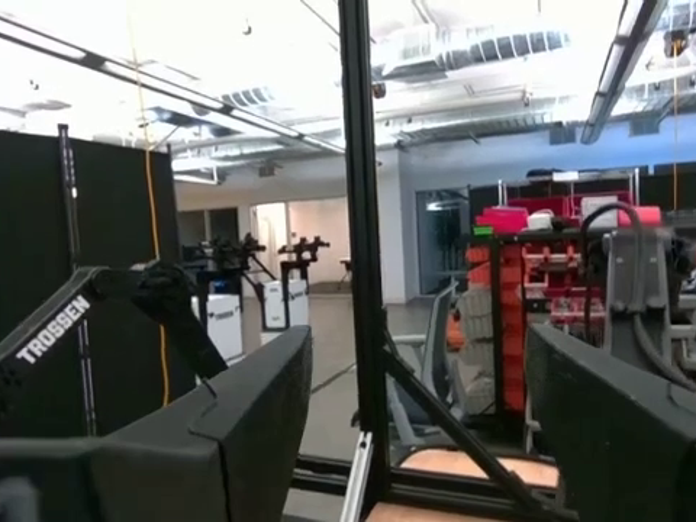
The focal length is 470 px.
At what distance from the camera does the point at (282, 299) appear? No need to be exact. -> 468 centimeters
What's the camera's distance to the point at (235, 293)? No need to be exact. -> 374 centimeters
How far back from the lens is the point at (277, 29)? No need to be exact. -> 351 centimeters
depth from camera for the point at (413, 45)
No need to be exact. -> 355 centimeters
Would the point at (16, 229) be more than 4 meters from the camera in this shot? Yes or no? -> no
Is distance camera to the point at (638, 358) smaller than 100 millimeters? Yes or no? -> no
